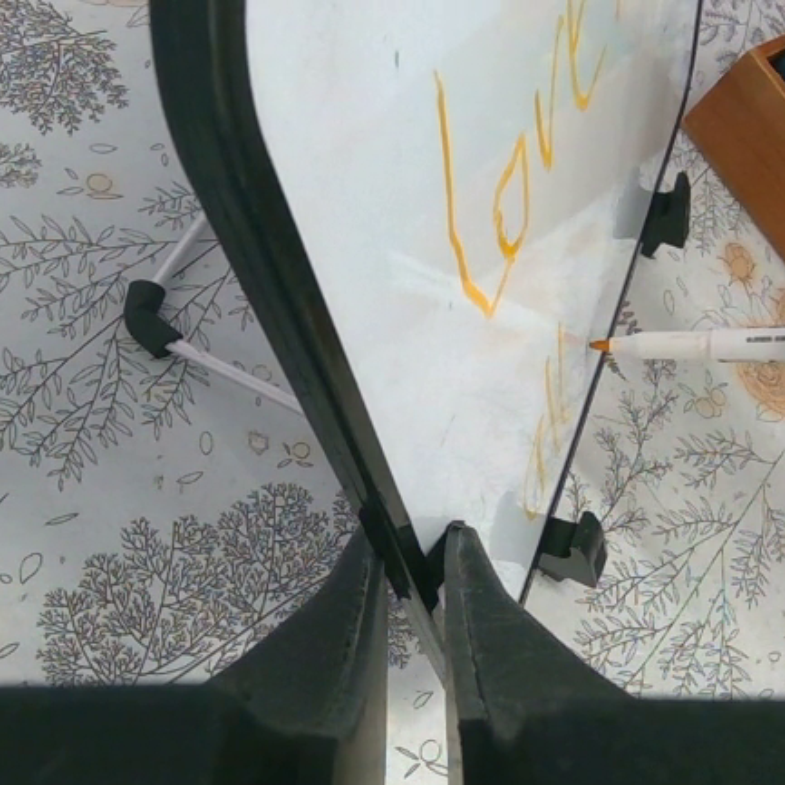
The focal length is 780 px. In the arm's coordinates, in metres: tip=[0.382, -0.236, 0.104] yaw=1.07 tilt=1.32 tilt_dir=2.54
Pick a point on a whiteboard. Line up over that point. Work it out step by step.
Whiteboard: at (468, 118)
Where the gripper would land: (305, 630)
Gap right in the image ≈ -0.015 m (measured parallel to the ground, though from here the point appears right of the landing spot)
Gap up in the image ≈ 0.046 m
Image right, in the arm's axes = (cos(yaw), sin(yaw)) = (cos(1.07), sin(1.07)) = (0.480, 0.877)
Image up, in the arm's axes = (-sin(yaw), cos(yaw)) = (-0.877, 0.480)
Move = gap right * image right + gap up * image up = -0.015 * (0.480, 0.877) + 0.046 * (-0.877, 0.480) = (-0.048, 0.009) m
Target = tip + move = (0.382, -0.236) + (-0.048, 0.009) = (0.334, -0.227) m
Length of the move = sqrt((-0.048)^2 + 0.009^2) = 0.049 m
Lined up before moving (within 0.02 m)? 0.049 >= 0.02, so no
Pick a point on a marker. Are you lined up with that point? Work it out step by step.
Marker: at (776, 343)
Where the gripper would land: (305, 630)
Gap right in the image ≈ 0.104 m
Gap up in the image ≈ 0.068 m
Image right, in the arm's axes = (cos(yaw), sin(yaw)) = (cos(1.07), sin(1.07)) = (0.480, 0.877)
Image up, in the arm's axes = (-sin(yaw), cos(yaw)) = (-0.877, 0.480)
Move = gap right * image right + gap up * image up = 0.104 * (0.480, 0.877) + 0.068 * (-0.877, 0.480) = (-0.010, 0.124) m
Target = tip + move = (0.382, -0.236) + (-0.010, 0.124) = (0.372, -0.112) m
Length of the move = sqrt((-0.010)^2 + 0.124^2) = 0.124 m
Lined up (within 0.02 m)? 0.124 >= 0.02, so no
